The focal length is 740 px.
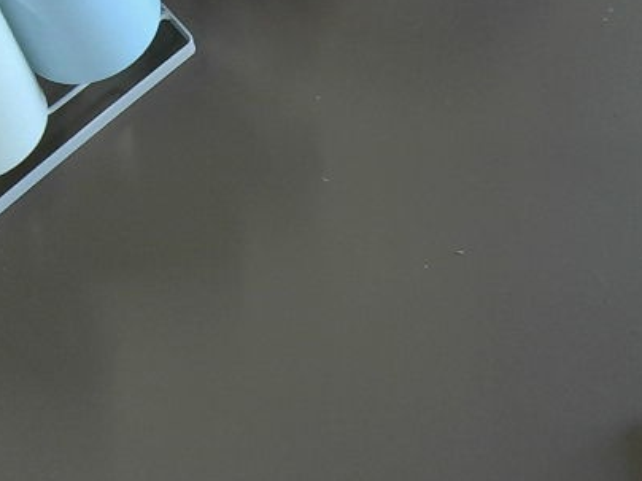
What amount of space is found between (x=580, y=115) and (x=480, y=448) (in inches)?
8.14

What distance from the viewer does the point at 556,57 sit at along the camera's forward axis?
45.8 cm

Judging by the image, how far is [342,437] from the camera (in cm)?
41.7

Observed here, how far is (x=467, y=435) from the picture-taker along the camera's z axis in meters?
0.420

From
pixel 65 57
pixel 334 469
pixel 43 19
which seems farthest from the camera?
pixel 334 469

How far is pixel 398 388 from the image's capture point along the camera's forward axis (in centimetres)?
42.3

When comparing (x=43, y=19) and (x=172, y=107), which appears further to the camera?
(x=172, y=107)

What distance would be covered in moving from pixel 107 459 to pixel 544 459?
24.1 cm

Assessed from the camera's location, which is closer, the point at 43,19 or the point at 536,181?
the point at 43,19

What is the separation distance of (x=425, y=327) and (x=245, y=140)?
0.502ft

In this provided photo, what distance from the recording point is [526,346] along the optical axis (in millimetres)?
429

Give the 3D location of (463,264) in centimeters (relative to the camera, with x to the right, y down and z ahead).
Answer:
(8.3, 1.4, 43.6)

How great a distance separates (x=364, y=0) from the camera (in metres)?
0.461

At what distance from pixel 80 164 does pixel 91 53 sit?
114 millimetres

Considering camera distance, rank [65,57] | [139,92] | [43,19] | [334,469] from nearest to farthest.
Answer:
[43,19] < [65,57] < [334,469] < [139,92]

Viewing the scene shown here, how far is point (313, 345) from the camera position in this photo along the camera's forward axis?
1.395 ft

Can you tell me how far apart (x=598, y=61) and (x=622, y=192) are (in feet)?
0.277

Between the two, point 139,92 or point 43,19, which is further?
point 139,92

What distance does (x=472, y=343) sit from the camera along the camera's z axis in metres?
0.429

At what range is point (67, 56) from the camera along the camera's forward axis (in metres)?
0.336

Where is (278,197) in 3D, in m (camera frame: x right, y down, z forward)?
(-0.025, -0.026, 0.438)

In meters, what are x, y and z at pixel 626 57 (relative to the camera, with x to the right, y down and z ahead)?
(0.190, -0.114, 0.460)

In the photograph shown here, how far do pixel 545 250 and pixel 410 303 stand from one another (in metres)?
0.086
